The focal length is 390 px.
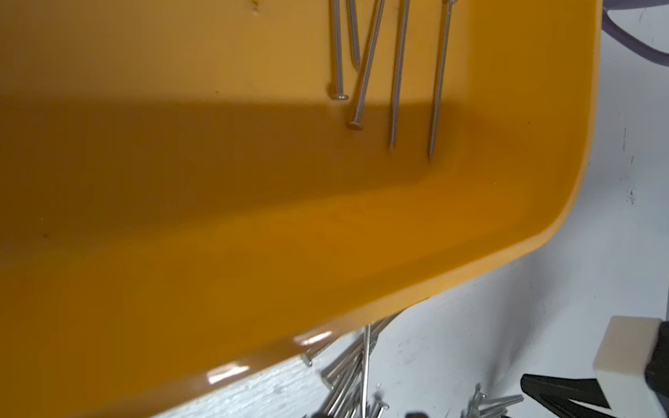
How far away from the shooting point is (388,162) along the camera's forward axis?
17.5cm

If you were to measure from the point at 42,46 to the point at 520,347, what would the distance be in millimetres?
297

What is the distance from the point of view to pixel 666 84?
16.22 inches

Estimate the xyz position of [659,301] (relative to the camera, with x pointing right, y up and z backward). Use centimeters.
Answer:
(45.2, -12.1, -49.1)

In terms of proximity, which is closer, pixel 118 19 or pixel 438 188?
pixel 118 19

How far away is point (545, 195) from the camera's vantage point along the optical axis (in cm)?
15.3

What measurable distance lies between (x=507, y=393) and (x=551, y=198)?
17.5 cm

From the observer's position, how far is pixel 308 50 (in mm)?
145

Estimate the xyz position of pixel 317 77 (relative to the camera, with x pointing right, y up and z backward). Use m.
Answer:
(-0.006, 0.047, -0.148)

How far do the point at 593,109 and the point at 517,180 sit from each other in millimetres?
41

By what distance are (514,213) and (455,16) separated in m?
0.099

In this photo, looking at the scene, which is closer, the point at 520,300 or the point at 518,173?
the point at 518,173

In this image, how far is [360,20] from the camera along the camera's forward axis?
15.7 centimetres

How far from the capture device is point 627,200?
0.372 meters

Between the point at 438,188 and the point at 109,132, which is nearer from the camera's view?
the point at 109,132

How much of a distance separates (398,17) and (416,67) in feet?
0.073

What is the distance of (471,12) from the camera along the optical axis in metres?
0.187

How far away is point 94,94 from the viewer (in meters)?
0.111

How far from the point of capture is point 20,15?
10.1 cm

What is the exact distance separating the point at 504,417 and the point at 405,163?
18.2 cm

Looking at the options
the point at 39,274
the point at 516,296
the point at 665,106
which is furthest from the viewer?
the point at 665,106

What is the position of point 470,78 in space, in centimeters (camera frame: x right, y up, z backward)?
(7.0, 6.3, -19.2)

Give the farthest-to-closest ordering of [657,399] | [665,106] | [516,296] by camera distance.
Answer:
1. [665,106]
2. [516,296]
3. [657,399]
